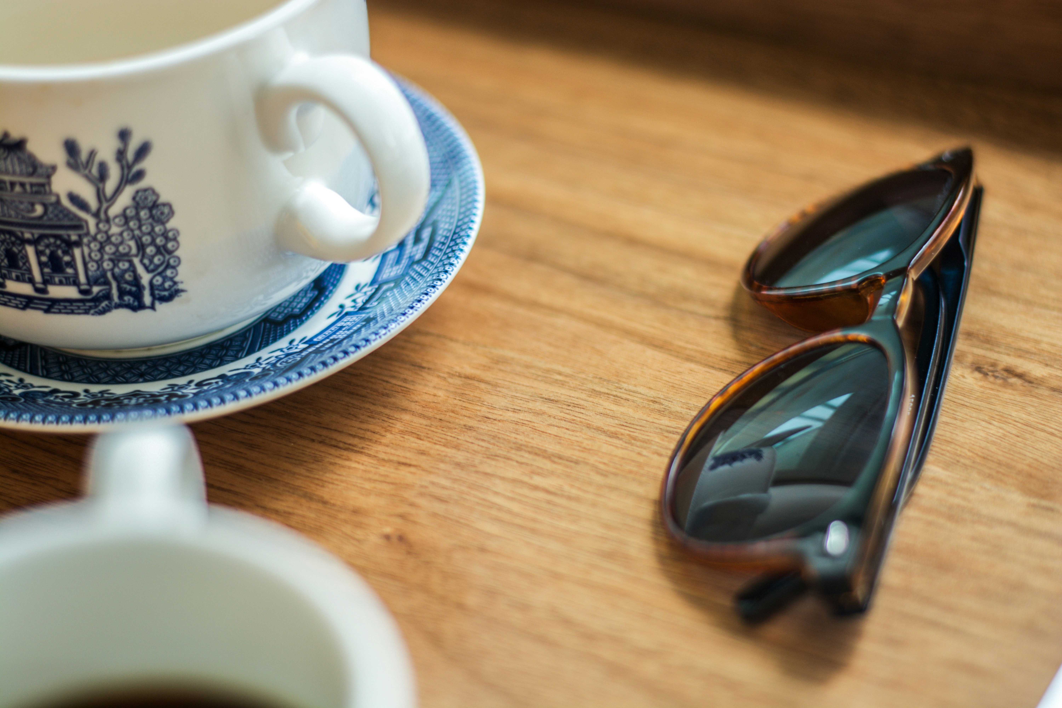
Prompt: What's the distance to the brown sunglasses frame from the camera position? Reply in plain English.
Response: The depth is 29.6 cm.

Prompt: Along its longest axis, how long is the tortoiseshell sunglasses? Reply in plain English.
Response: I'd guess 13.0 cm.

Prompt: How far is it from the sunglasses temple arm near [953, 316] over to the dark tinted lens near [785, 446]? Reply in plain English.
Response: Estimated: 7.9 cm.

